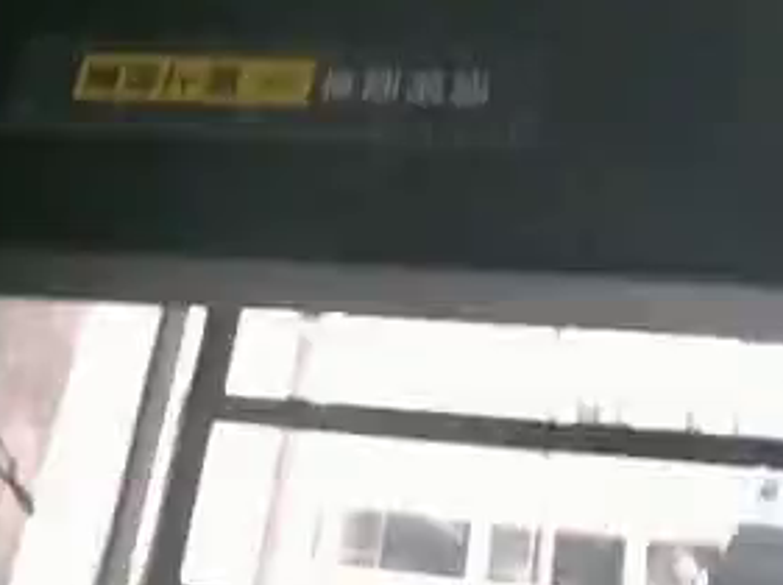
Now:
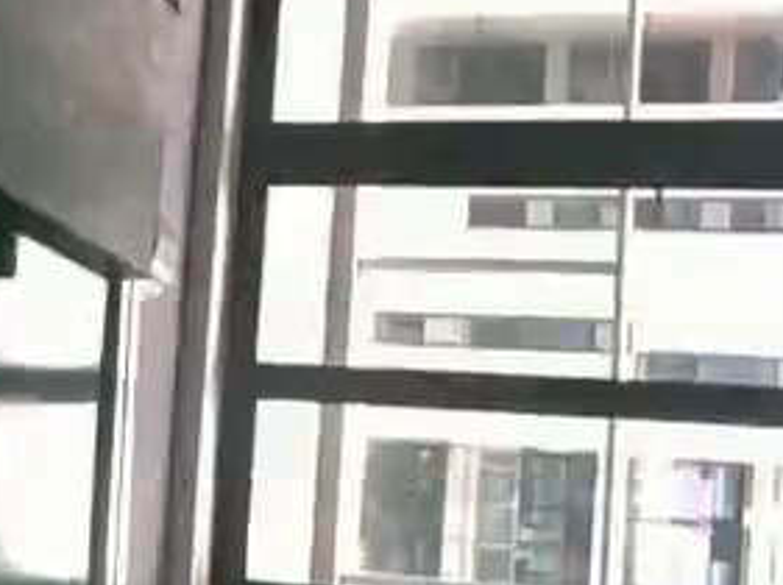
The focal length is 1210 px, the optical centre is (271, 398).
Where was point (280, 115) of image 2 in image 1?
[187, 578]
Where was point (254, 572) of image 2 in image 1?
out of view
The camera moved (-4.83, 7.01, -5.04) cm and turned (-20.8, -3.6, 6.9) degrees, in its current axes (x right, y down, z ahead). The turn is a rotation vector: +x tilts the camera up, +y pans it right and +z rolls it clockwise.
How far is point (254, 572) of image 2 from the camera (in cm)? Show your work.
Same point in image 1: out of view, so can't triangulate
Estimated depth ≈ 294.1 cm
